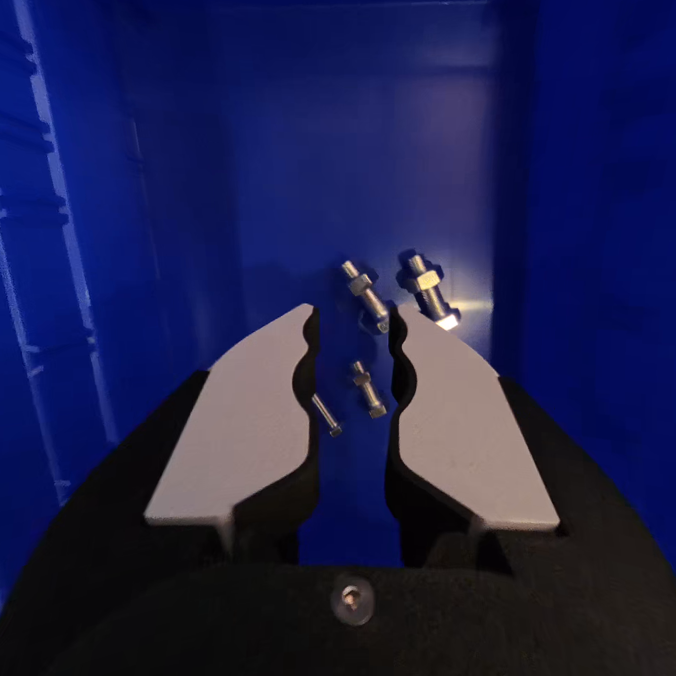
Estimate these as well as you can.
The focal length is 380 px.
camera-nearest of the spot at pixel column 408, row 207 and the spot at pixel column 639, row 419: The spot at pixel column 639, row 419.
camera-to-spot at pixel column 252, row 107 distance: 17.3 centimetres.
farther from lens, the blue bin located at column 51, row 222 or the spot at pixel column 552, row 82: The spot at pixel column 552, row 82.
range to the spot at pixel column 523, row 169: 17.6 centimetres.
